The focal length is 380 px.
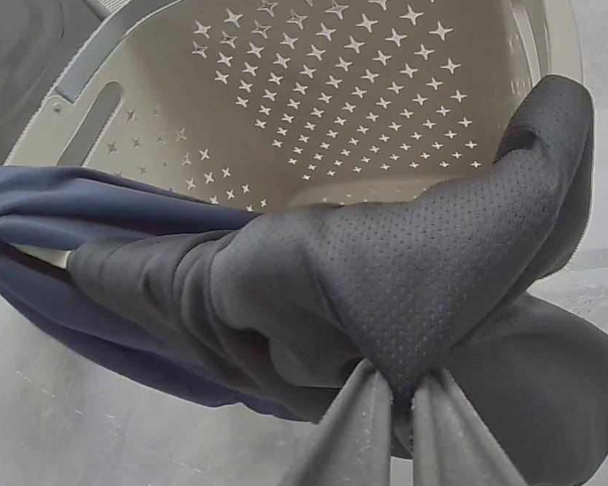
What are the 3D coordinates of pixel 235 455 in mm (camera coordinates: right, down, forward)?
(-93, 270, 472)

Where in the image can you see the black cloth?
[377, 287]

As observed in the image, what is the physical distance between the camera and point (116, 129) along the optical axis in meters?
0.354

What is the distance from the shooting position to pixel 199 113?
418 millimetres

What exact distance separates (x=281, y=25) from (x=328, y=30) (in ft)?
0.144

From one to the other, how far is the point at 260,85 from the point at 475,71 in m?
0.226

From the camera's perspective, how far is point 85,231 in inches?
9.48

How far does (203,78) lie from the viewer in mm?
390

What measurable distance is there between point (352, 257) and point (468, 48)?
27.1cm

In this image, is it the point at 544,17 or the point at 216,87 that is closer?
the point at 544,17

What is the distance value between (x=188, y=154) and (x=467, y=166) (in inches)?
13.02

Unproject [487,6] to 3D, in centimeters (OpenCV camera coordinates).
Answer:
(12.4, -16.3, 20.8)

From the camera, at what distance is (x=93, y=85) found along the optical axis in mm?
328

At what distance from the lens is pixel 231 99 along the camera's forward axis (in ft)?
1.365

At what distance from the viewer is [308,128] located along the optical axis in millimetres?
441

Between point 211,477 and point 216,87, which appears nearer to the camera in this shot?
point 216,87

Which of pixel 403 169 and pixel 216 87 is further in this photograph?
pixel 403 169

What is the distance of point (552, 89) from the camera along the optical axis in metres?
0.072
